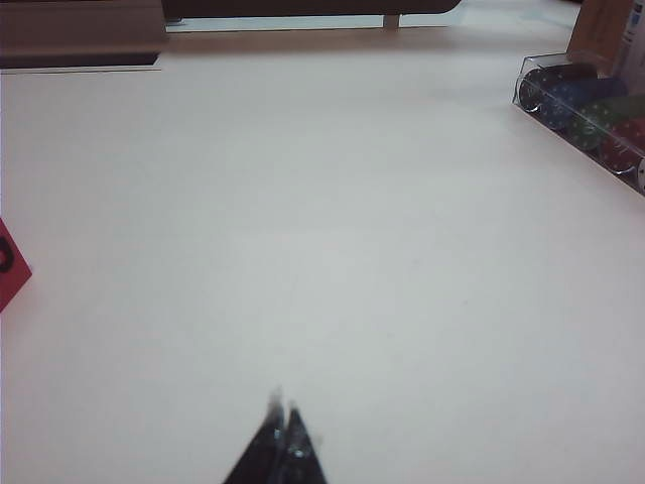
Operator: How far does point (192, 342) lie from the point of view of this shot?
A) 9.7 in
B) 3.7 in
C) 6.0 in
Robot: A
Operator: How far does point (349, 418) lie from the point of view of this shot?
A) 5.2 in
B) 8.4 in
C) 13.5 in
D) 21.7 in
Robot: B
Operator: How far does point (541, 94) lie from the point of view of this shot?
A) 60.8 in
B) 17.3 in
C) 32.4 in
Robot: B
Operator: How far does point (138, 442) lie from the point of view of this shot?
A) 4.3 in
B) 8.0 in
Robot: B
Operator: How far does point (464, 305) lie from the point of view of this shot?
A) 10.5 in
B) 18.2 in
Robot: A
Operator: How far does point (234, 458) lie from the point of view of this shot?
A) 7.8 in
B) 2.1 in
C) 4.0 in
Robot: A
